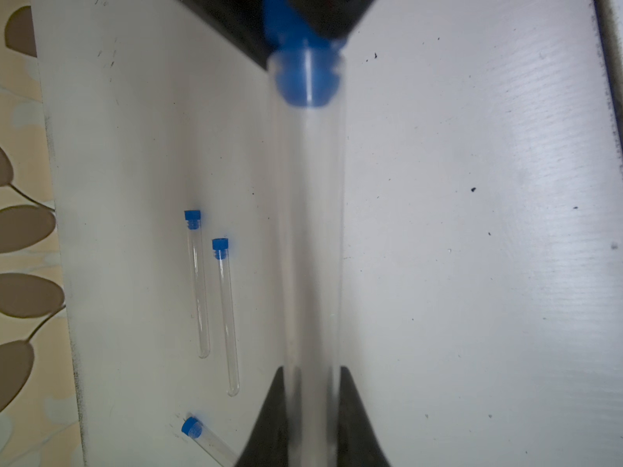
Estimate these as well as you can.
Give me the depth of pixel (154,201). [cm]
Maybe 34.1 centimeters.
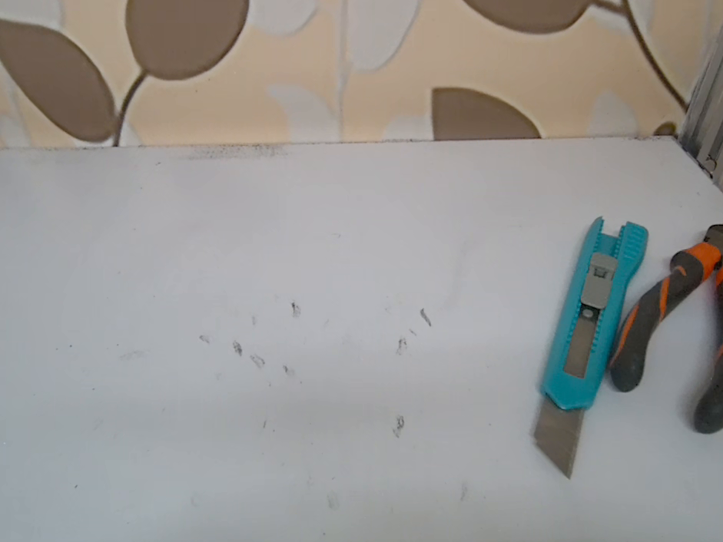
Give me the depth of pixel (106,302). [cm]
Maybe 29.7 centimeters.
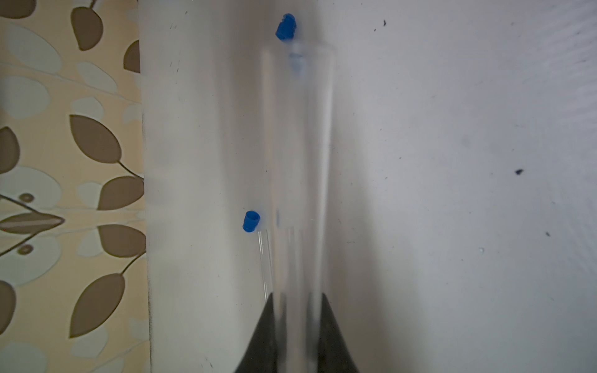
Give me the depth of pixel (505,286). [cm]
Maybe 11.3 centimeters.
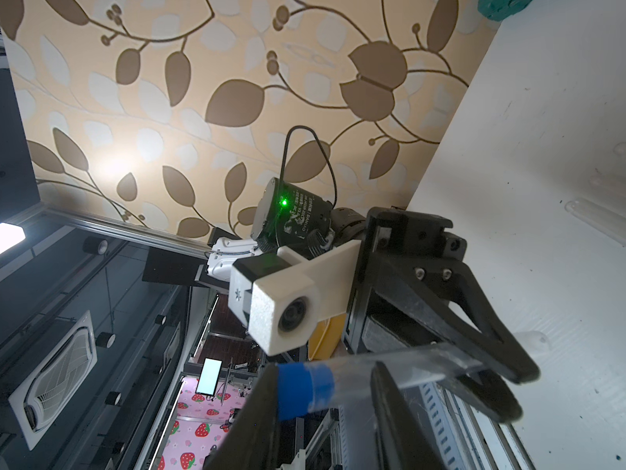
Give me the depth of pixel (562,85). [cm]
Maybe 31.0 centimeters.
